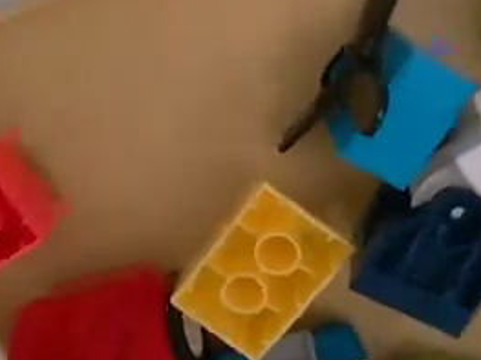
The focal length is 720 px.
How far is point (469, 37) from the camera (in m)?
0.202
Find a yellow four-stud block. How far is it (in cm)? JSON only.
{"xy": [260, 273], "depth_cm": 21.2}
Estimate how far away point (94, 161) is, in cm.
23.4
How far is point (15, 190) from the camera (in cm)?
22.1
